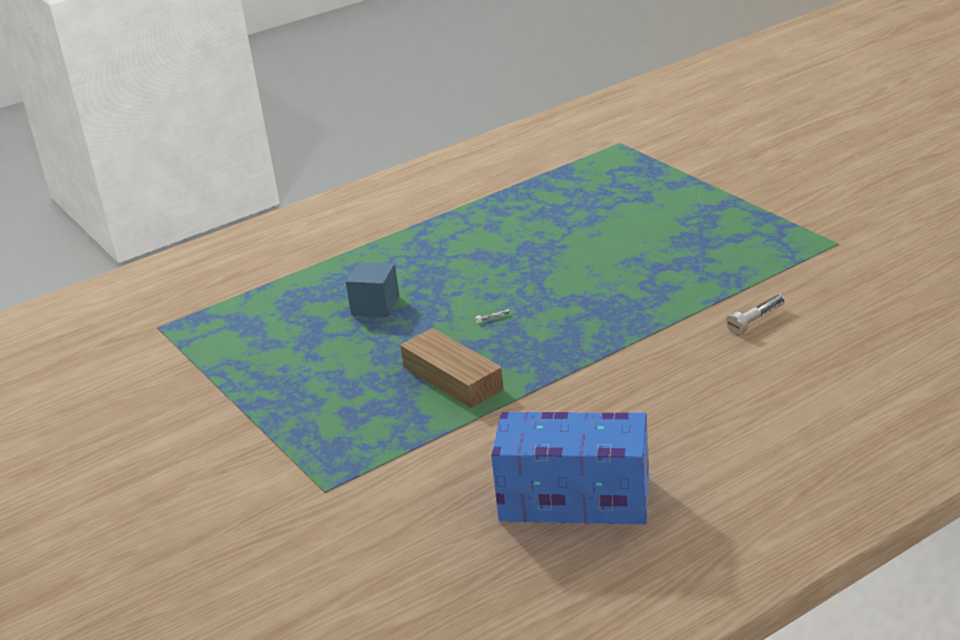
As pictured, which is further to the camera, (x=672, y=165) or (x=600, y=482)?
(x=672, y=165)

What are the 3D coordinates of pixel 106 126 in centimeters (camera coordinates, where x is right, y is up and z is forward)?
(-91.7, 47.5, 344.3)

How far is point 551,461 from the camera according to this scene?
1153 mm

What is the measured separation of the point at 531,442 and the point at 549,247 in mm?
467

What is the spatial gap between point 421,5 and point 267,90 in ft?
2.755

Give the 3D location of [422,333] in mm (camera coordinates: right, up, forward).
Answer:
(-58, -14, 1413)

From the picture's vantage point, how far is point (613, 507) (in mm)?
1170

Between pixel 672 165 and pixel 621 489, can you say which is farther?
pixel 672 165

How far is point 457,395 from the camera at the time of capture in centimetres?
135.1

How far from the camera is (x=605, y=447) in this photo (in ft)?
3.782

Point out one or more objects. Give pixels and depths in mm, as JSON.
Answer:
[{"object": "box", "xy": [571, 467], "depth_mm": 1154}, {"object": "cube", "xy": [372, 289], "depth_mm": 1484}]

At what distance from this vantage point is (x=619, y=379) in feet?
4.464

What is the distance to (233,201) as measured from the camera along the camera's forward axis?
12.229 ft

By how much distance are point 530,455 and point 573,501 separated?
58mm

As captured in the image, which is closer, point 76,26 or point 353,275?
point 353,275

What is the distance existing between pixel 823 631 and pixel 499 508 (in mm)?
1272

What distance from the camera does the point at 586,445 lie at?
1.158m

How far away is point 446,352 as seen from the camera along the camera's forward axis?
137.9cm
